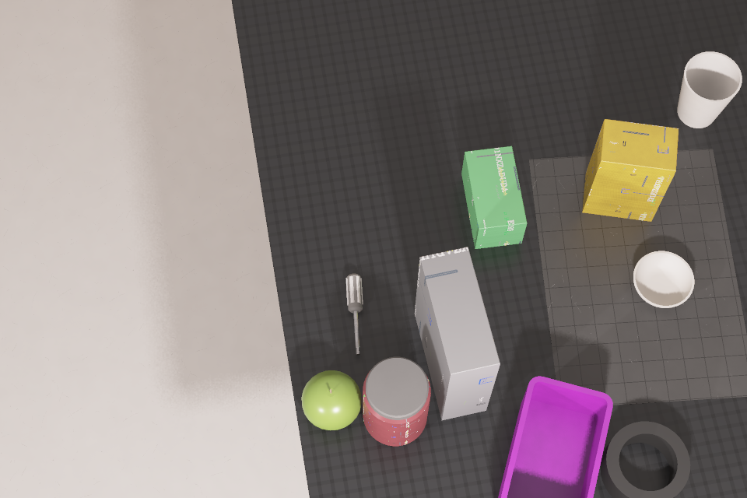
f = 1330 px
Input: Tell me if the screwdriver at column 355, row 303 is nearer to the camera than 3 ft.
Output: no
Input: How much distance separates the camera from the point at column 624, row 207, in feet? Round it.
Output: 6 ft
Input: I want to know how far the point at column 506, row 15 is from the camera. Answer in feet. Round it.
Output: 7 ft
